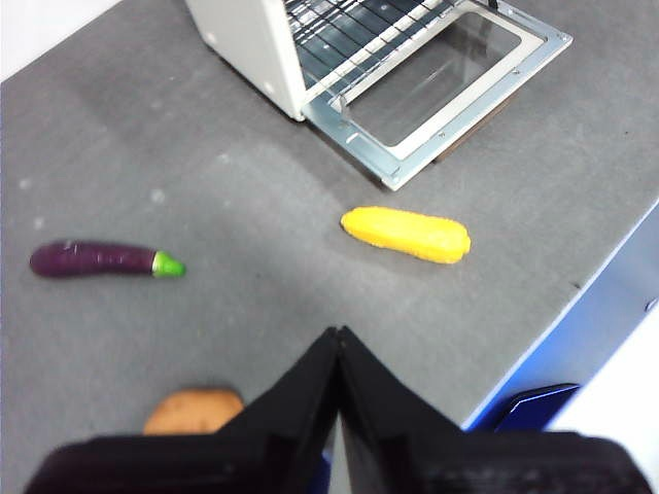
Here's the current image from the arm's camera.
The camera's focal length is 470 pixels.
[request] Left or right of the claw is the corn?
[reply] Right
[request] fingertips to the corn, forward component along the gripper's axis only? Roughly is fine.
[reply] 33 centimeters
